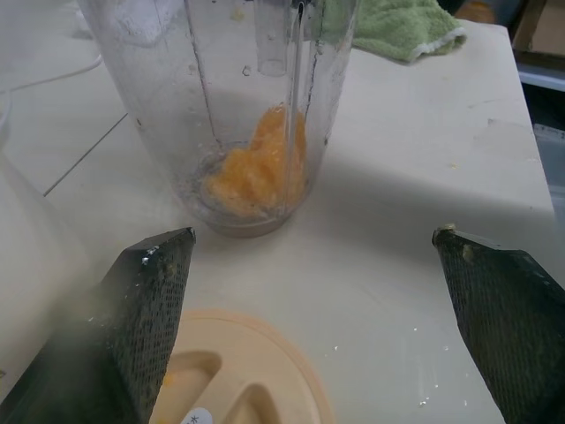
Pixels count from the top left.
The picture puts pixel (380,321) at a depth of 7.9 inches.
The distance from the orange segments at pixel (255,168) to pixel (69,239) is 4.9 inches.
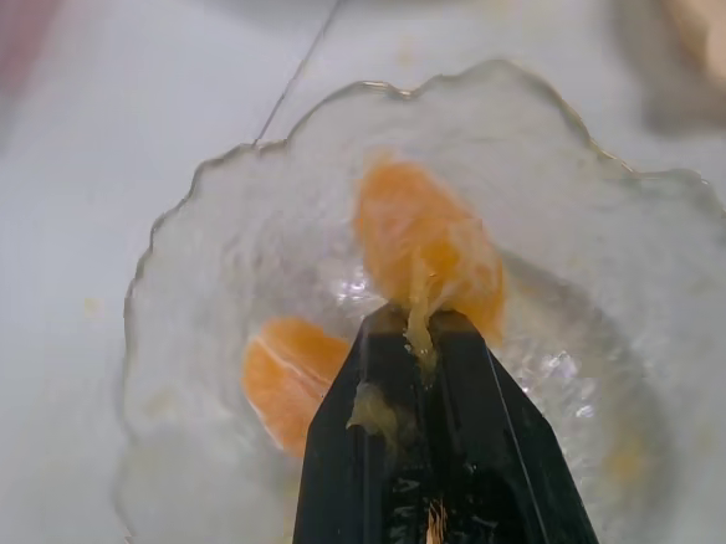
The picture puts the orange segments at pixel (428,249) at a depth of 3.7 inches.
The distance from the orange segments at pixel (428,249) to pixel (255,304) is 4.6 inches.
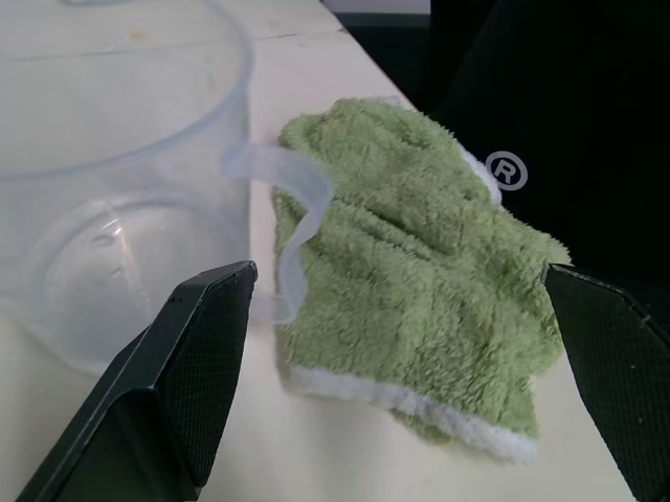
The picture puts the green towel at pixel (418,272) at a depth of 6.3 inches.
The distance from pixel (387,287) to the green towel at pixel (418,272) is 0.5 inches.
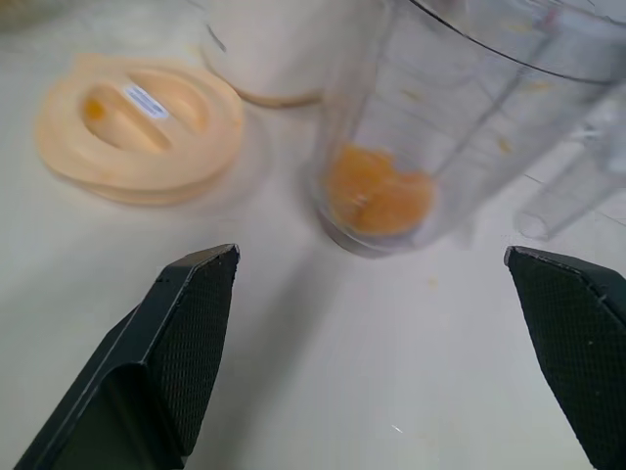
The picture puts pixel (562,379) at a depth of 3.0 inches.
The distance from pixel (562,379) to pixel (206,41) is 12.1 inches.
